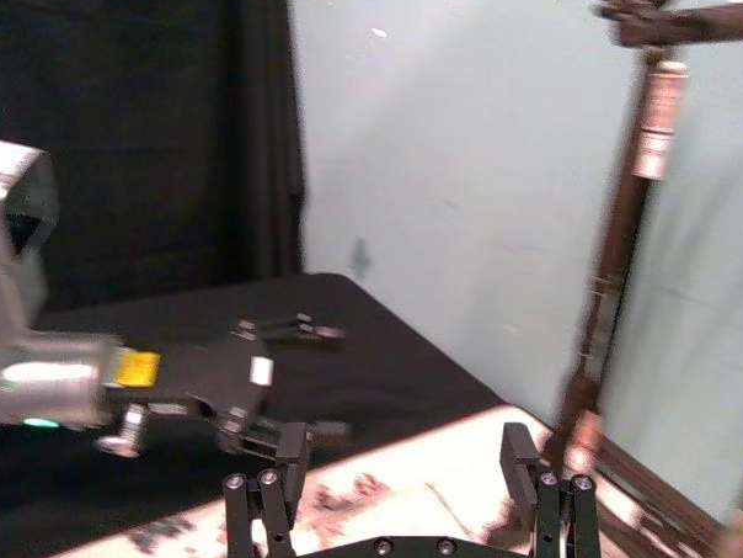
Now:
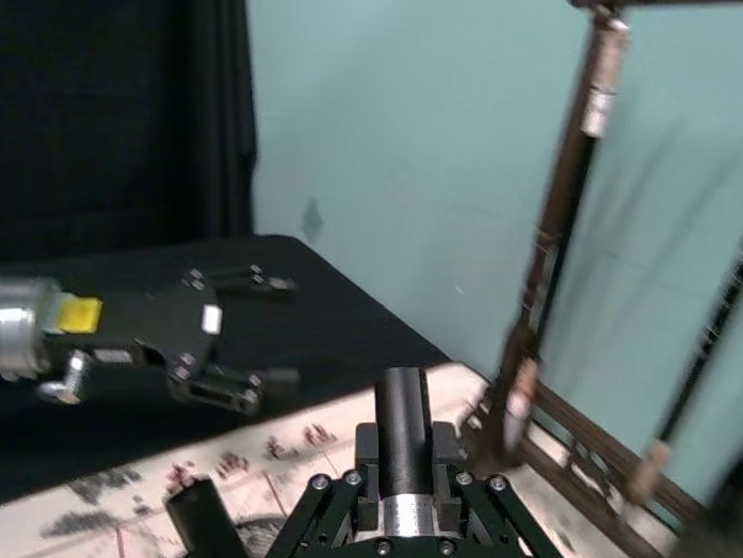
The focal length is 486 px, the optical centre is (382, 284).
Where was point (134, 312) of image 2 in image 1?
[188, 364]
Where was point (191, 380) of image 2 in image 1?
[241, 433]
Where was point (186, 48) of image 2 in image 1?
[238, 98]
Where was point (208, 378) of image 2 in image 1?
[258, 432]
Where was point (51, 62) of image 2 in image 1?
[118, 119]
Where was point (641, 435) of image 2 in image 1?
[720, 498]
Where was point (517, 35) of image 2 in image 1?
[562, 72]
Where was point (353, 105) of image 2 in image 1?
[398, 146]
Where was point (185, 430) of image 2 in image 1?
hidden
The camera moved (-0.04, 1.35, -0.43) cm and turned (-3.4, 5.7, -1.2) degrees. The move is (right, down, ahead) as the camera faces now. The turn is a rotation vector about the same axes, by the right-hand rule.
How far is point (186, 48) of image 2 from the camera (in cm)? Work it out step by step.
Same point in image 1: (238, 98)
Lens distortion: small
Without the rotation = (238, 98) rotated by (3.4, -5.7, 1.2) degrees = (184, 53)
Shift in y = 53 − 48 = 5 px, too small to triangulate
Estimated depth ≈ 85.6 cm
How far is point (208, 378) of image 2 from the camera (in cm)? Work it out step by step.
Same point in image 1: (258, 432)
Lens distortion: small
Without the rotation = (258, 432) rotated by (3.4, -5.7, 1.2) degrees = (205, 402)
Shift in y = 402 − 378 = 24 px
Pixels from centre = 402 − 284 = 118 px
Depth = (focal length × move down − pixels from centre × move ahead) ÷ shift = (486 × 1.35 − 118 × (-0.43)) ÷ 24 = (656.1 − (-50.74)) ÷ 24 = 706.84 ÷ 24 = 29.5 cm
